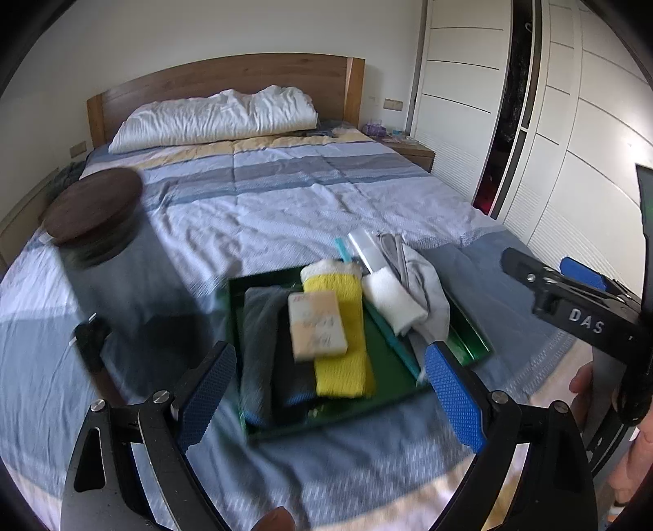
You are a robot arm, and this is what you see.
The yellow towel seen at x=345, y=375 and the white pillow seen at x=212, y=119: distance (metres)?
around 1.190 metres
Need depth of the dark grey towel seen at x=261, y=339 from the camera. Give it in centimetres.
around 25.8 centimetres
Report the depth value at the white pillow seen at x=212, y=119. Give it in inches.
around 35.6 inches
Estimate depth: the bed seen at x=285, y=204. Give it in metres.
around 0.571 metres
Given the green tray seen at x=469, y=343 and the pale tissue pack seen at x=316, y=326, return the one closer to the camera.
the pale tissue pack
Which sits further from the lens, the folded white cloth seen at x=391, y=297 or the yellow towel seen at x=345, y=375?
the folded white cloth
